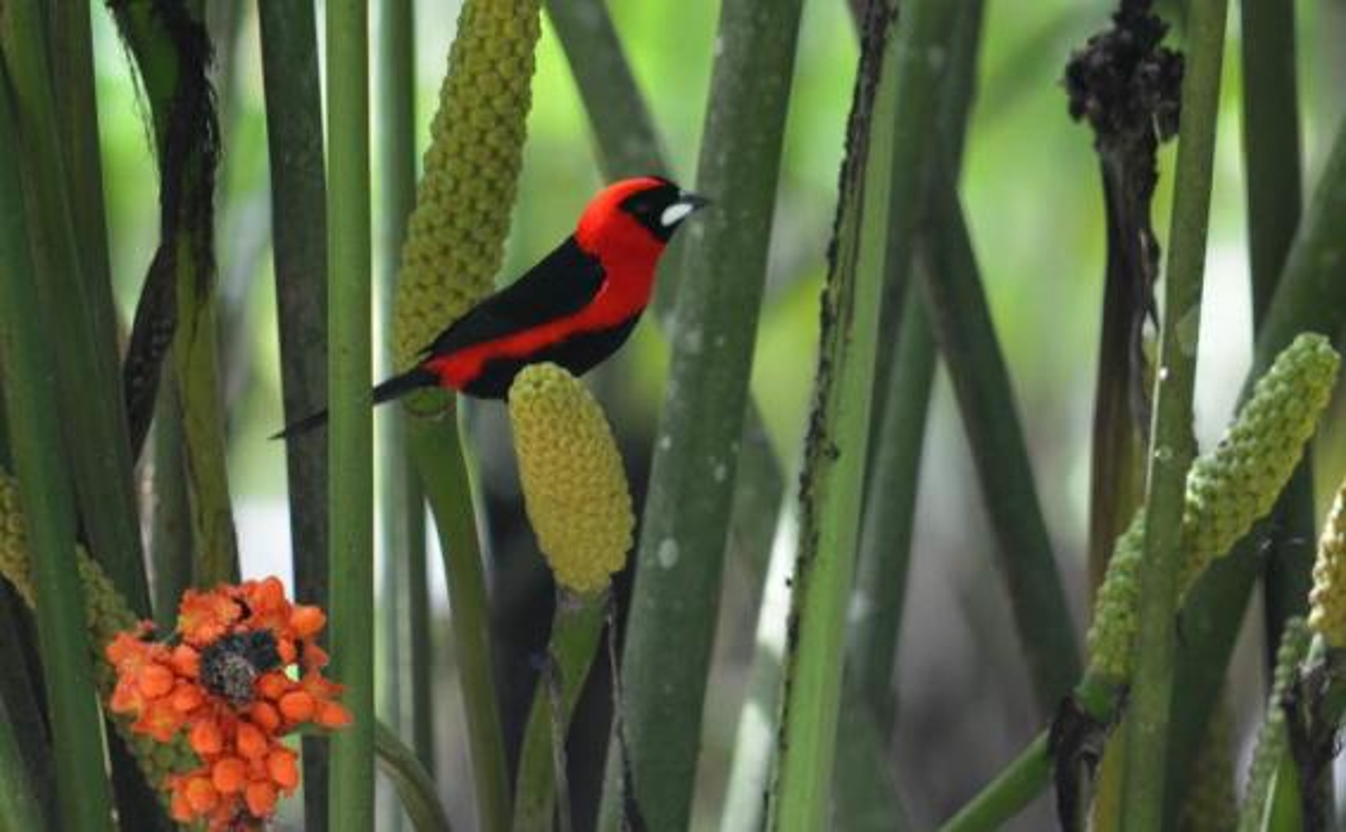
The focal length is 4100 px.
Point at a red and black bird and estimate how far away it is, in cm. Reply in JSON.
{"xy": [557, 300], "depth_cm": 144.4}
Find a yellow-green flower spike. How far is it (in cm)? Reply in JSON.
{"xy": [569, 478], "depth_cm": 139.2}
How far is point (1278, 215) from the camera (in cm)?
184.4
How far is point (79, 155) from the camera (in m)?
1.533
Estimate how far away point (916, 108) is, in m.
1.821
